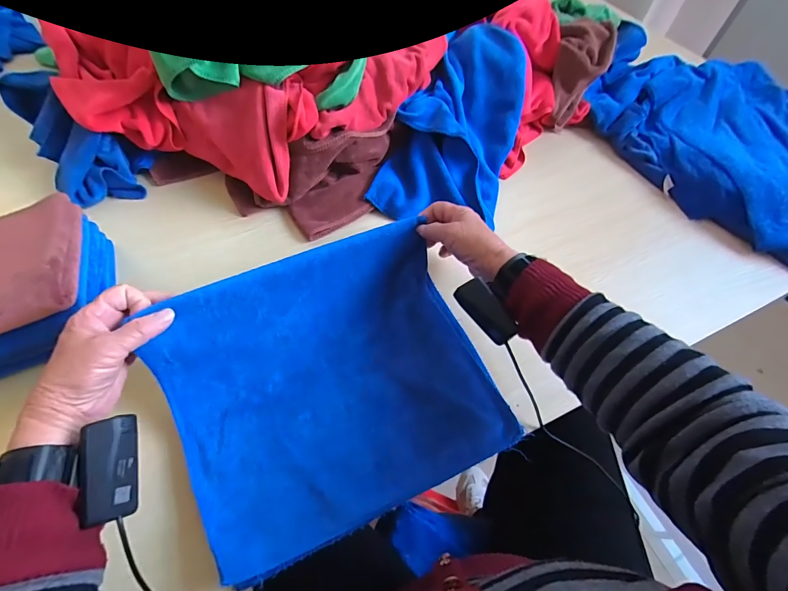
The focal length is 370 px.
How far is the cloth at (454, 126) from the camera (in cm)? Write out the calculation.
Opposite edges: (467, 28), (423, 210)
Physical size ≈ 28.8 cm
Size in pixels = √((467 − 423)² + (210 − 28)²) = 187 px
Depth = focal length × physical size ÷ size in pixels = 370 × 28.8 ÷ 187 = 57.0 cm
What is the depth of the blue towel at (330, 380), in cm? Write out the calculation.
Opposite edges: (190, 482), (475, 347)
Physical size ≈ 31.9 cm
Size in pixels = √((475 − 190)² + (482 − 347)²) = 315 px
Depth = focal length × physical size ÷ size in pixels = 370 × 31.9 ÷ 315 = 37.5 cm
